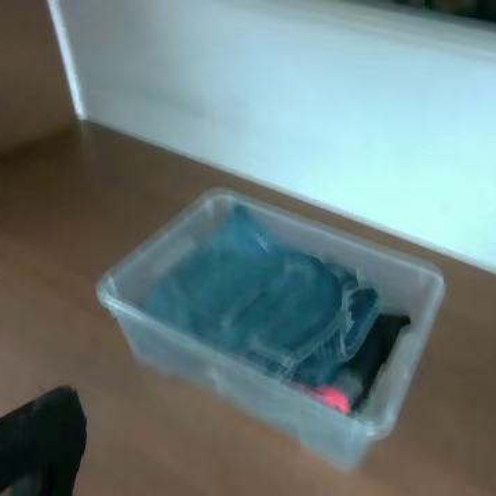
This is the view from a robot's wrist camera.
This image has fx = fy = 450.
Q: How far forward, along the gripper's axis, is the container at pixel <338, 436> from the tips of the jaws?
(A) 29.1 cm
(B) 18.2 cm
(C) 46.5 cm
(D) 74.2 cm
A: A
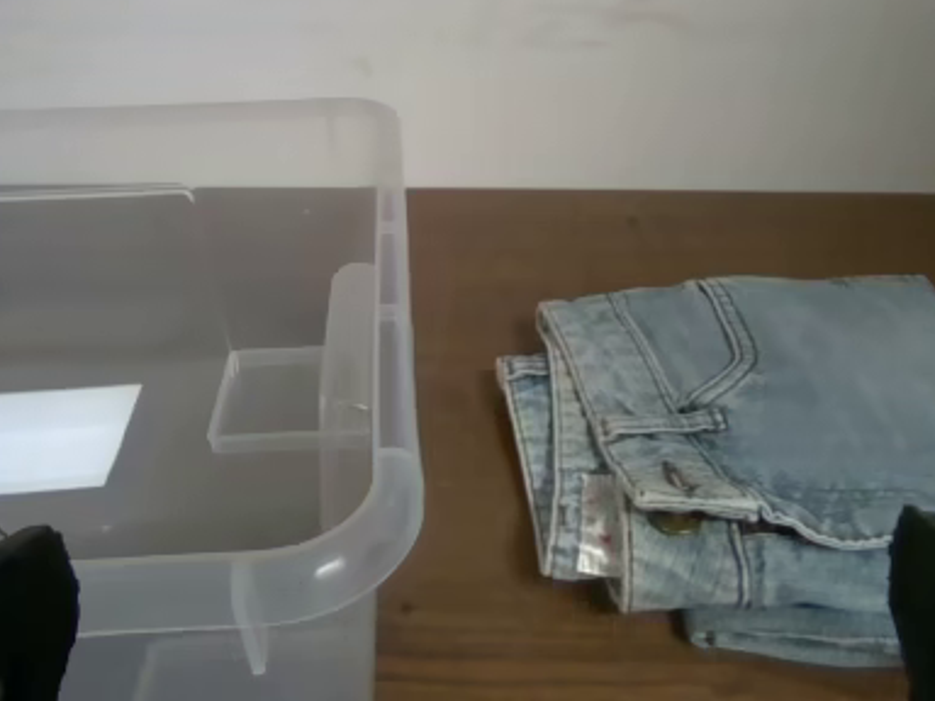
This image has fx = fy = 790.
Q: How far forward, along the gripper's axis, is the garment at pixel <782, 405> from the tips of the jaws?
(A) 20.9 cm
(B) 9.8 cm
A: A
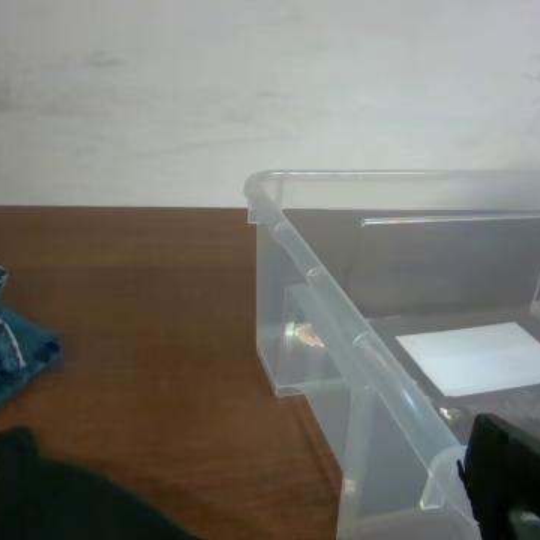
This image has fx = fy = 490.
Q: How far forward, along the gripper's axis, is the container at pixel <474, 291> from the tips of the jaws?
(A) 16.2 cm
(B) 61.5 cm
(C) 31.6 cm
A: C
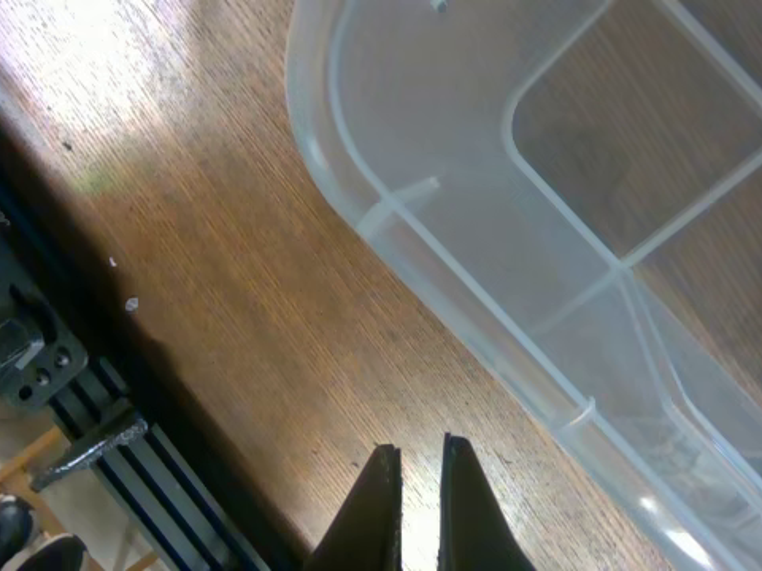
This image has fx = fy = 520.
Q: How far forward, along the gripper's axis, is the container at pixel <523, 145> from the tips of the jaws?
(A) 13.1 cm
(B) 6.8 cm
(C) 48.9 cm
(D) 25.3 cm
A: A
